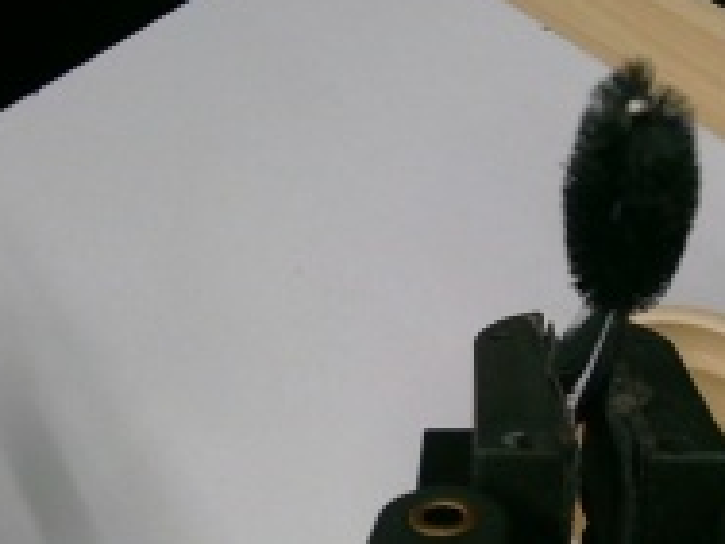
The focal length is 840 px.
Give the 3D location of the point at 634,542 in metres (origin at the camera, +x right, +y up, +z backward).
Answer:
(0.025, -0.025, -0.074)

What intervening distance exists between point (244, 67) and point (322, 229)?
0.144 metres

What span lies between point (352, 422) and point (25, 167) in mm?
277

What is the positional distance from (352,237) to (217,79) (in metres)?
0.162

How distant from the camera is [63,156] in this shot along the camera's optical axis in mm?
517

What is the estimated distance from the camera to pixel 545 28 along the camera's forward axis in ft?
1.552

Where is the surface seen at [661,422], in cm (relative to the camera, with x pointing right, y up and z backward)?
(2.9, -1.5, -7.9)

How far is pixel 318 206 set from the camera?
17.31 inches

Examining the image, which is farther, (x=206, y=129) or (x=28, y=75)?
(x=28, y=75)

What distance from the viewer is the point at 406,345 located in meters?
0.375

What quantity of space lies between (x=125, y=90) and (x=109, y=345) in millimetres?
186

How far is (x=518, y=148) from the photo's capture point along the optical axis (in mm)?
424

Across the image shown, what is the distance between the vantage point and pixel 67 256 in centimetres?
46.8

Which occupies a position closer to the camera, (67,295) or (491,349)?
(491,349)

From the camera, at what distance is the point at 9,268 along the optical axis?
18.69 inches

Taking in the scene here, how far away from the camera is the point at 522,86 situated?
17.70 inches

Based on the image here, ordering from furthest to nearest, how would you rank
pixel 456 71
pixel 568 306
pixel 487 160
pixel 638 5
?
1. pixel 638 5
2. pixel 456 71
3. pixel 487 160
4. pixel 568 306
